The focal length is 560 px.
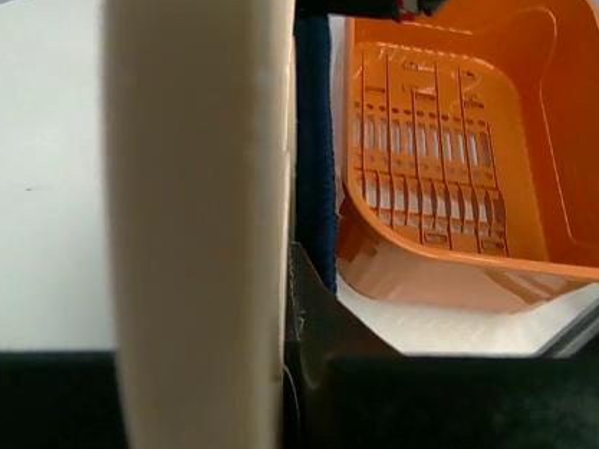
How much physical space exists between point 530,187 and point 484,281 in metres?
0.219

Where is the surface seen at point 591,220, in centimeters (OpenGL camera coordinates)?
(28.6, 0.5, -55.9)

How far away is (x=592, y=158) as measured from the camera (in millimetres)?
569

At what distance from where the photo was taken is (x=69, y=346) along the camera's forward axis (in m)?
0.512

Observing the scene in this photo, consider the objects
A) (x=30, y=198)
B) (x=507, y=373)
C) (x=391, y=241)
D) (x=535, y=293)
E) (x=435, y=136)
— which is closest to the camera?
(x=507, y=373)

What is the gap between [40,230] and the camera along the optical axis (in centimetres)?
55.5

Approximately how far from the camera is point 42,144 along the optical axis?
1.961 ft

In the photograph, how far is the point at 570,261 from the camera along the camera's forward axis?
57.5cm

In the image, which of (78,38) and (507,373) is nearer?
(507,373)

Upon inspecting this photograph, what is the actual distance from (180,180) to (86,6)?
755 mm

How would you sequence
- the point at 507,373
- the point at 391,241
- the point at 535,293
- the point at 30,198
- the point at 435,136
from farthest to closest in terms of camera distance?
1. the point at 435,136
2. the point at 30,198
3. the point at 535,293
4. the point at 391,241
5. the point at 507,373

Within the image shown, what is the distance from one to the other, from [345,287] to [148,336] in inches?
21.19

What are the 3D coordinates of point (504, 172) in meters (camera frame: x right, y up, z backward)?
(0.240, 0.061, -0.659)

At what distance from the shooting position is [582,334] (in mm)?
603

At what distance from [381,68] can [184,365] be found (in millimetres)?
689

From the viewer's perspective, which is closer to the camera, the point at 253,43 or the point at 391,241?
the point at 253,43

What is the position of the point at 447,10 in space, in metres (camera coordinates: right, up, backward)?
(0.180, 0.260, -0.669)

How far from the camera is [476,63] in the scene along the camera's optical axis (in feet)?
2.369

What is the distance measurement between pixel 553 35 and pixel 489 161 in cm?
16.5

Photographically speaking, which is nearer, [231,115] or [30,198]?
[231,115]

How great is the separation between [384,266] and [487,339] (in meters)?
0.176

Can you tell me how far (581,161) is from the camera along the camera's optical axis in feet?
1.923

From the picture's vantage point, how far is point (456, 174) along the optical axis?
651 mm
